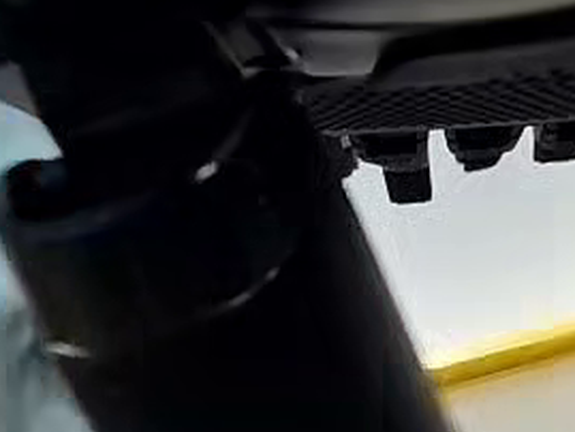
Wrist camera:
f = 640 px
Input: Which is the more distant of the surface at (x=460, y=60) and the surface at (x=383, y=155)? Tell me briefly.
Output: The surface at (x=383, y=155) is deeper.
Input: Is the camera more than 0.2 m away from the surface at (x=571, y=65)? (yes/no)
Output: No
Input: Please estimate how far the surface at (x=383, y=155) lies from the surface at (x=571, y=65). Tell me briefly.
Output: Around 0.060 m, point to point.
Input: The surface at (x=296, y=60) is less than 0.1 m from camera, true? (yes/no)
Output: Yes
